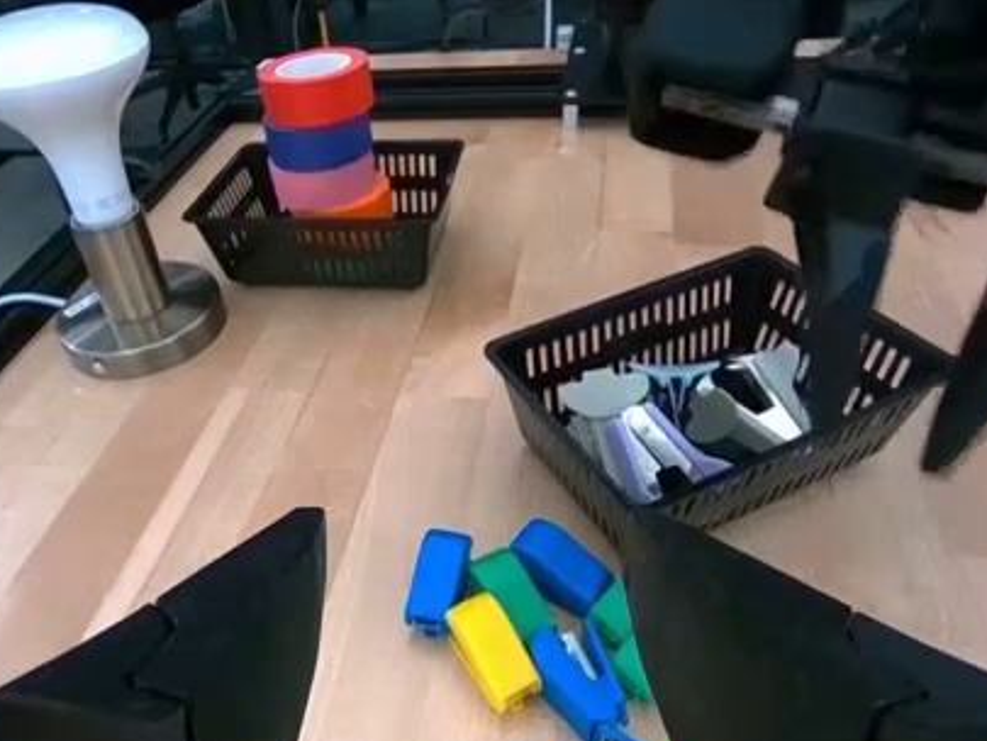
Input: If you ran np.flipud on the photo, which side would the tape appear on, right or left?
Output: left
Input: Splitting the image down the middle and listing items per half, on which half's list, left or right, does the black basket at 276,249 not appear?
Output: right
